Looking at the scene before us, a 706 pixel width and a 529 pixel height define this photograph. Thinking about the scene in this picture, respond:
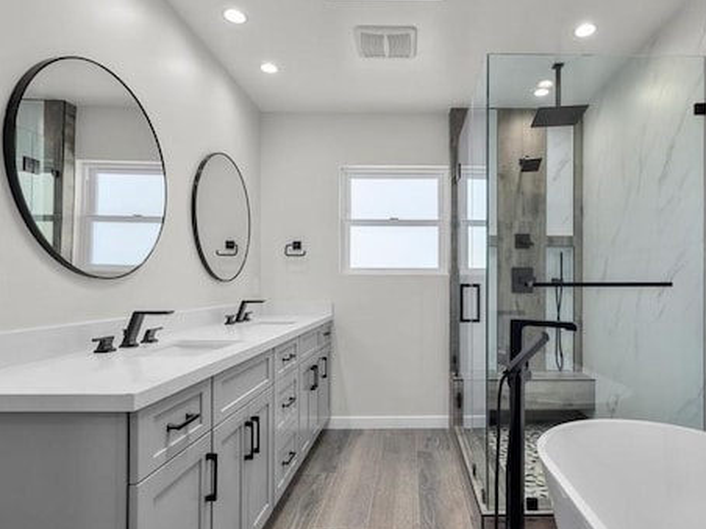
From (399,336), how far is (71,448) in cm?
260

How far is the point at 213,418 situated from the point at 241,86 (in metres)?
2.54

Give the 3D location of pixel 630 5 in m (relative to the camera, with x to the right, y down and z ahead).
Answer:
(1.39, -1.29, 2.09)

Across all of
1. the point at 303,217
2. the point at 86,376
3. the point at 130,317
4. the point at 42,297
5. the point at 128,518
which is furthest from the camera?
the point at 303,217

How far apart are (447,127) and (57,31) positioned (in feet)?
8.37

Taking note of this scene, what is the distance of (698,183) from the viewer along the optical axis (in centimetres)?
195

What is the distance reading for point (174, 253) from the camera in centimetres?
244

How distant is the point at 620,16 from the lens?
2177 mm

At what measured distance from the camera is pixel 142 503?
1117 mm

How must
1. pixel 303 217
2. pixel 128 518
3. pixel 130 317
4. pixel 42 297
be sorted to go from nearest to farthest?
pixel 128 518 < pixel 42 297 < pixel 130 317 < pixel 303 217

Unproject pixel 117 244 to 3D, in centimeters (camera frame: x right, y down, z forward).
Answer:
(-95, -8, 198)

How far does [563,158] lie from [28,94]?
2197mm

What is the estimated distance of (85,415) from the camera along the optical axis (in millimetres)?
1117

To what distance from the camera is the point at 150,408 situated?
3.81 feet

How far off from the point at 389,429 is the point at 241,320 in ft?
4.74

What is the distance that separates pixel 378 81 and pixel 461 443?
254cm

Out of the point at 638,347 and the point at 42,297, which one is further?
the point at 638,347

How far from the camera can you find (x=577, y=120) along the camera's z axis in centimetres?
217

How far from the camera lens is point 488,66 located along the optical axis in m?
2.09

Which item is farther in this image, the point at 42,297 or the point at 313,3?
the point at 313,3

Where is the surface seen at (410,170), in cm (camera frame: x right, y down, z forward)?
(48, -76, 358)

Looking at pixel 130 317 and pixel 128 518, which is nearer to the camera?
pixel 128 518

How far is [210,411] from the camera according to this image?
1.47 metres
